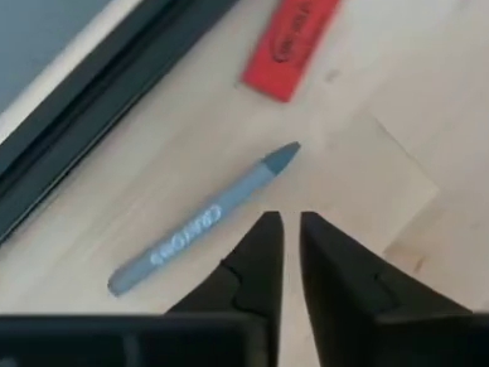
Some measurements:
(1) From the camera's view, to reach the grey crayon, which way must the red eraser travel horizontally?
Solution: left
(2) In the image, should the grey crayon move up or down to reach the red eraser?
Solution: up
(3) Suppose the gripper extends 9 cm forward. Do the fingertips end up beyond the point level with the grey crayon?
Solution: yes
